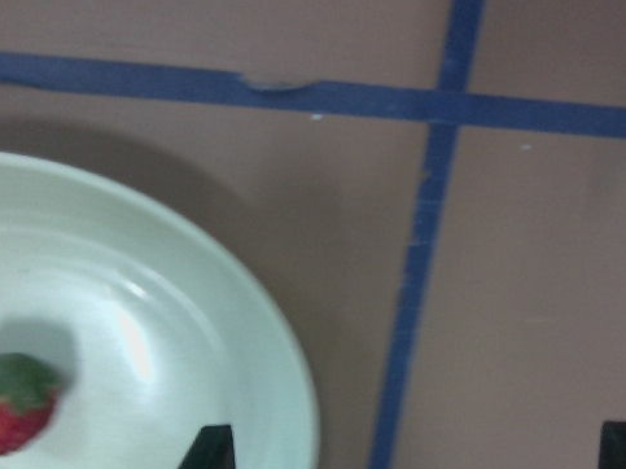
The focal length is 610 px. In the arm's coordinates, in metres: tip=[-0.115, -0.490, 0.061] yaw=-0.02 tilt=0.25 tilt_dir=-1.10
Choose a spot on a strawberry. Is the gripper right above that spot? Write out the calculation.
Strawberry: pixel (5, 393)
Going straight down, the gripper lands at: (385, 320)
Error right in the image ≈ -0.119 m
Error up in the image ≈ 0.000 m
Image right, in the arm's axes = (cos(yaw), sin(yaw)) = (cos(-0.02), sin(-0.02)) = (1.000, -0.020)
Image up, in the arm's axes = (-sin(yaw), cos(yaw)) = (0.020, 1.000)
Move = error right * image right + error up * image up = -0.119 * (1.000, -0.020) + 0.000 * (0.020, 1.000) = (-0.119, 0.002) m
Target = tip + move = (-0.115, -0.490) + (-0.119, 0.002) = (-0.234, -0.488) m
Distance to move = sqrt((-0.119)^2 + 0.002^2) = 0.119 m
Lined up (within 0.02 m)? 0.119 >= 0.02, so no
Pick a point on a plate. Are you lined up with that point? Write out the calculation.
Plate: pixel (74, 272)
Going straight down, the gripper lands at: (385, 320)
Error right in the image ≈ -0.099 m
Error up in the image ≈ 0.029 m
Image right, in the arm's axes = (cos(yaw), sin(yaw)) = (cos(-0.02), sin(-0.02)) = (1.000, -0.020)
Image up, in the arm's axes = (-sin(yaw), cos(yaw)) = (0.020, 1.000)
Move = error right * image right + error up * image up = -0.099 * (1.000, -0.020) + 0.029 * (0.020, 1.000) = (-0.098, 0.031) m
Target = tip + move = (-0.115, -0.490) + (-0.098, 0.031) = (-0.213, -0.459) m
Distance to move = sqrt((-0.098)^2 + 0.031^2) = 0.103 m
Lined up (within 0.02 m)? 0.103 >= 0.02, so no
